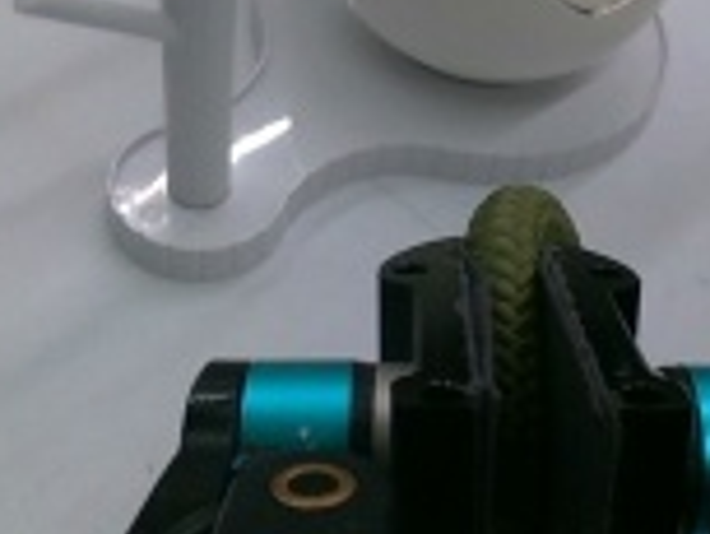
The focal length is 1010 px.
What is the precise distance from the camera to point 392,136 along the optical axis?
0.358 meters

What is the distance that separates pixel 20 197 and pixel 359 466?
295 mm

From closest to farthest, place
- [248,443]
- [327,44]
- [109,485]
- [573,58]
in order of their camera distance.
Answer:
[248,443]
[109,485]
[573,58]
[327,44]

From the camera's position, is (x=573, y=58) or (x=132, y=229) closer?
(x=132, y=229)

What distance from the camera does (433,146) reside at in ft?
1.173

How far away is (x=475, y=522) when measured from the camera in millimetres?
78

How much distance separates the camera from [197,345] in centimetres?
31.3

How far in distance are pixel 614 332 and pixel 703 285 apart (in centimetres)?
28.5

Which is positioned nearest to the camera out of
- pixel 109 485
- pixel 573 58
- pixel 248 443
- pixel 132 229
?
pixel 248 443

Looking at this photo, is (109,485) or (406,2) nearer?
(109,485)

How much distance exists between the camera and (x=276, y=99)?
36.3 cm

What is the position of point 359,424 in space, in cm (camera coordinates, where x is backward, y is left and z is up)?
(-8.1, 0.0, -1.3)

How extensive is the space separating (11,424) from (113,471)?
3.3 centimetres

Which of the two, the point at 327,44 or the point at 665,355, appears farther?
the point at 327,44

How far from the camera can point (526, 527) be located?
0.091 meters

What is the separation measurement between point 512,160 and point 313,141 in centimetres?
7.2

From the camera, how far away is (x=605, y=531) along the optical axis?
0.247 feet

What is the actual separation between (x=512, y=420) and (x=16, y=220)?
0.275 metres

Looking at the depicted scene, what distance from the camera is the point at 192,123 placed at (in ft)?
0.990

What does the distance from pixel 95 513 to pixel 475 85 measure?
20.5cm

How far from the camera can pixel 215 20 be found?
27.3cm

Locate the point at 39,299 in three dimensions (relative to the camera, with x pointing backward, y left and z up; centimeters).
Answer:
(-31.7, 9.7, -1.0)

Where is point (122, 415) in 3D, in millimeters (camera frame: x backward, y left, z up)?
(-295, 67, -43)
